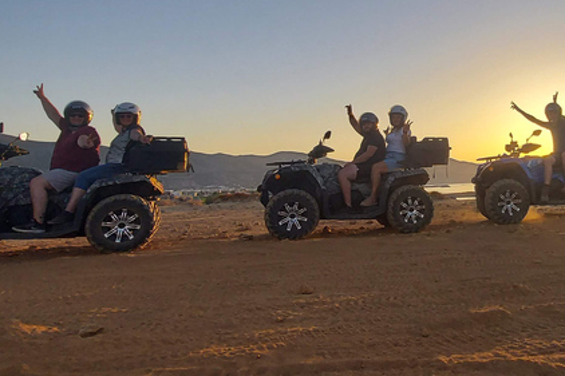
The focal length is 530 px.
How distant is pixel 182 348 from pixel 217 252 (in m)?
3.78

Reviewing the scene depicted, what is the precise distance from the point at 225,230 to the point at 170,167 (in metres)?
3.25

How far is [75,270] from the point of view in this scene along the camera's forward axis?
648 centimetres

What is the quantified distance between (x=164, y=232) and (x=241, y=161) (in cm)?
6641

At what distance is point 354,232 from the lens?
9.67 meters

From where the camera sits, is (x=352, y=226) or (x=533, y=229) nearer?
(x=533, y=229)

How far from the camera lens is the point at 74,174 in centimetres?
815

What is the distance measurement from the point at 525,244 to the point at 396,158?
10.0 feet

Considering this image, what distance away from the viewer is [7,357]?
12.0 ft

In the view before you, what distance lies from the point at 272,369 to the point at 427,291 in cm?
196

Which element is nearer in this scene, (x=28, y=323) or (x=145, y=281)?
(x=28, y=323)

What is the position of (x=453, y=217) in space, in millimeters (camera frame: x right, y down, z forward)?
(3900, 688, 11885)

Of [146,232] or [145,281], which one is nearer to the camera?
[145,281]

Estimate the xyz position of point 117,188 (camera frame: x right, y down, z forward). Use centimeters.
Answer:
(-234, -3, 836)

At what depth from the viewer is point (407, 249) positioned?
270 inches

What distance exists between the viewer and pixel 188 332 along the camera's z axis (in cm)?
393

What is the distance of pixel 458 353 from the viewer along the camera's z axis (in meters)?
3.17

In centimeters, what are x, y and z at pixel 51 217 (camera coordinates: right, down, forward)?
(-316, 37, 825)

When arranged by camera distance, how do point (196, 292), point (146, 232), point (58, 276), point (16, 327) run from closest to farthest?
1. point (16, 327)
2. point (196, 292)
3. point (58, 276)
4. point (146, 232)

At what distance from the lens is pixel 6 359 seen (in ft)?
11.9

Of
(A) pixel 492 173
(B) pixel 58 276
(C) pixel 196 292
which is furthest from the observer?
(A) pixel 492 173

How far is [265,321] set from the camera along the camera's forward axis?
4.05 metres

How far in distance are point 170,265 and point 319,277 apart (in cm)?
191
